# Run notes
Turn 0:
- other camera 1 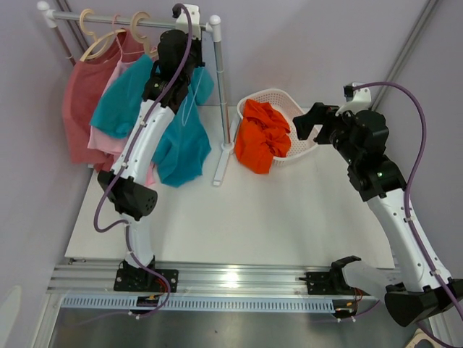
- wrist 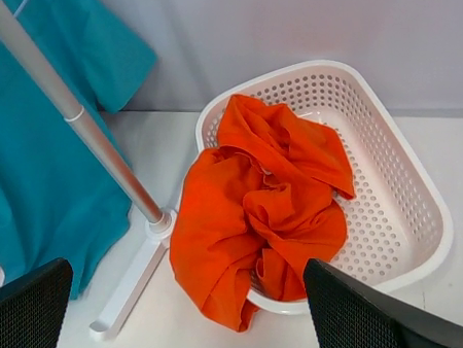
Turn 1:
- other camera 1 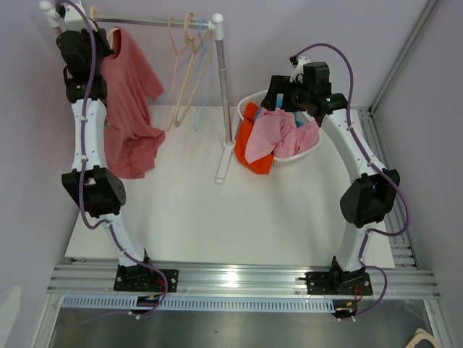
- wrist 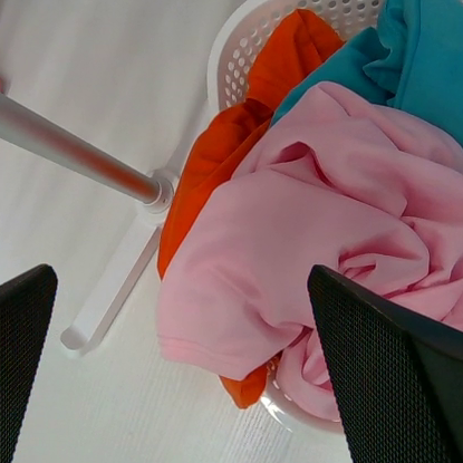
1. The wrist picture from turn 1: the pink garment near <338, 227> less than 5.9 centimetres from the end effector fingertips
No.
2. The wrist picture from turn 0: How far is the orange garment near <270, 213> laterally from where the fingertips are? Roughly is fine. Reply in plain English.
9 centimetres right, roughly.
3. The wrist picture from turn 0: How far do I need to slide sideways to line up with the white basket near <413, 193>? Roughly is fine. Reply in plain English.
Just about 26 centimetres right.
